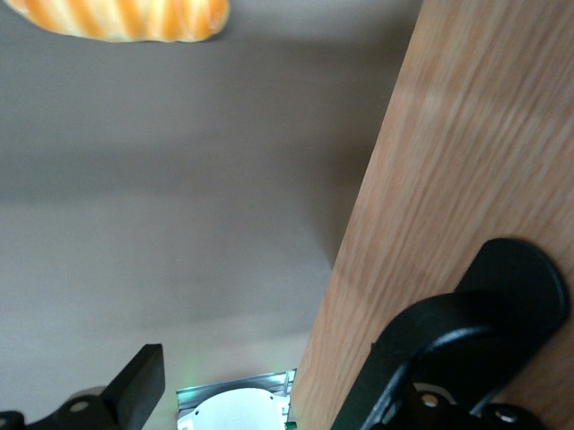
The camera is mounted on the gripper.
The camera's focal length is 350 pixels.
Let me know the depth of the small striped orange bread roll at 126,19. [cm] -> 22.5 cm
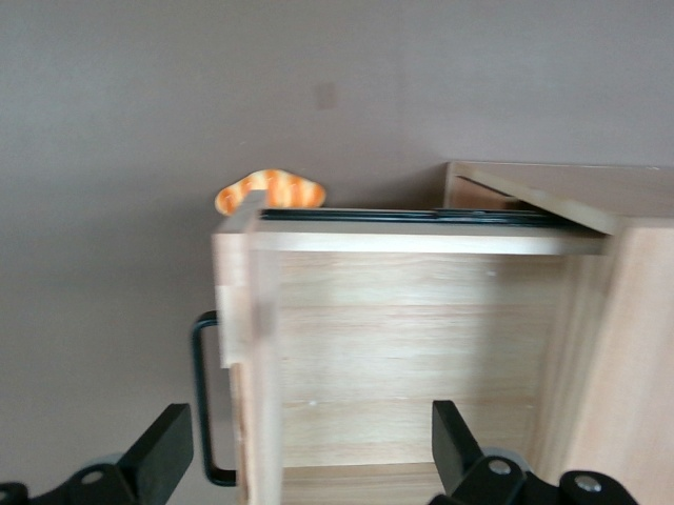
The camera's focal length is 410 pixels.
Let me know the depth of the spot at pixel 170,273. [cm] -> 56.5 cm
